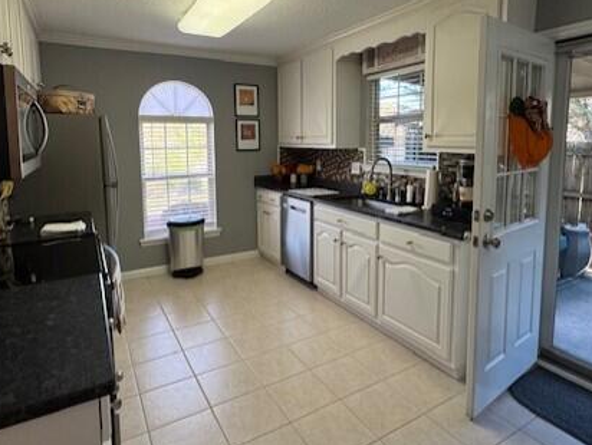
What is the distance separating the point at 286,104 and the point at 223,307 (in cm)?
231

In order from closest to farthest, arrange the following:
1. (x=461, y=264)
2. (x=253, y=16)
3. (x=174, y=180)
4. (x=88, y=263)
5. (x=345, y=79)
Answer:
1. (x=88, y=263)
2. (x=461, y=264)
3. (x=253, y=16)
4. (x=345, y=79)
5. (x=174, y=180)

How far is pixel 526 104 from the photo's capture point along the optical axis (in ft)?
6.46

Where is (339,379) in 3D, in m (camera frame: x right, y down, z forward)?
(0.26, 0.92, 2.42)

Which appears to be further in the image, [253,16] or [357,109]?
[357,109]

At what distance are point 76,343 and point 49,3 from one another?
102 inches

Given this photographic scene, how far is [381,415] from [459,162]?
1727 millimetres

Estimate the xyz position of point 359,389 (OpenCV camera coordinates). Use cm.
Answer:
(37, 94, 234)

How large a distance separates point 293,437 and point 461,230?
1413 mm

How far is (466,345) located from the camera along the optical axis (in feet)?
7.53

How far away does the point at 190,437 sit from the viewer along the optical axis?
201cm

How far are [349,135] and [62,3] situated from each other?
2521mm

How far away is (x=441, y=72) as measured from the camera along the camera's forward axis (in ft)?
7.84

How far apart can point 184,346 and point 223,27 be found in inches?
89.9

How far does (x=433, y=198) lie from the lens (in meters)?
2.90

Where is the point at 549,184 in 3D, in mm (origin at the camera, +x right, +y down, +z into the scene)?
(1554, -247, 2321)

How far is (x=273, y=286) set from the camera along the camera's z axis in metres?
3.85

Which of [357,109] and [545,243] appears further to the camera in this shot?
[357,109]

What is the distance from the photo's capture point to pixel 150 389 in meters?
2.36

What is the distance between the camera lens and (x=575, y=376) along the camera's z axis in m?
2.38

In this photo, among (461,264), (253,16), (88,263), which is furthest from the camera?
(253,16)

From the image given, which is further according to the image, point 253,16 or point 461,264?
point 253,16

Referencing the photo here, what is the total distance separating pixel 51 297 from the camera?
1422 millimetres
